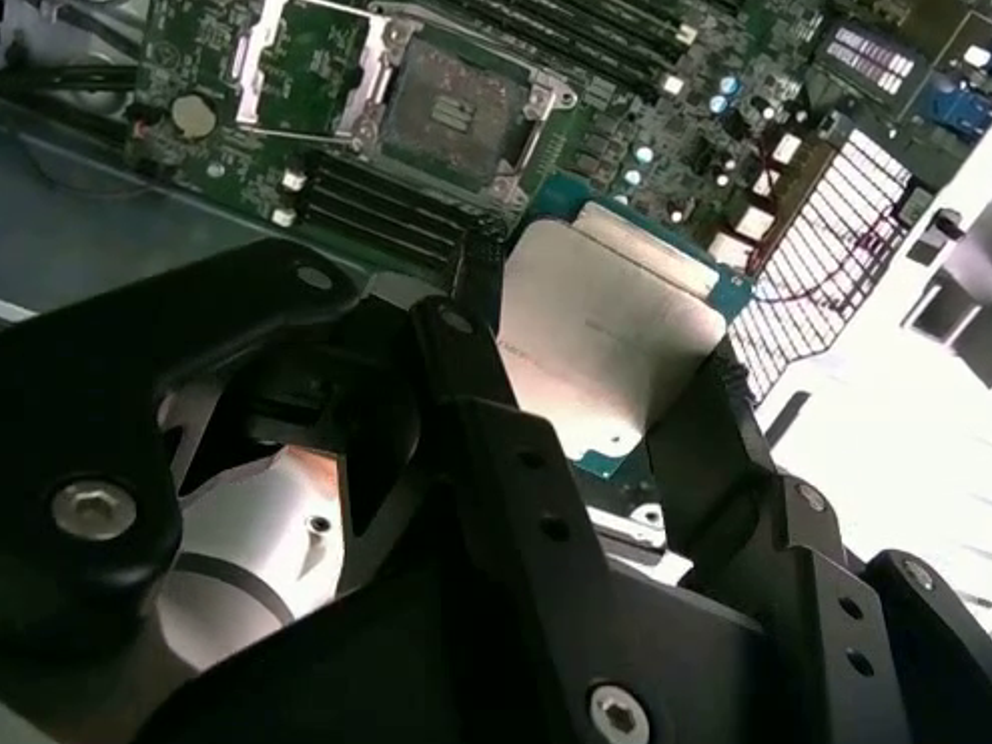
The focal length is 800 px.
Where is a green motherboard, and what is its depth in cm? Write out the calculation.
Location: (369, 79)
Opposite edges: (137, 94), (798, 94)
Size in pixels = 798 - 137 = 661 px
Physical size ≈ 31.4 cm
Depth = focal length · physical size / size in pixels = 800 · 31.4 / 661 = 38.0 cm
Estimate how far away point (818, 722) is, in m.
0.073
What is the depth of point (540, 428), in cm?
9.2
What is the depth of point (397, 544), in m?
0.092
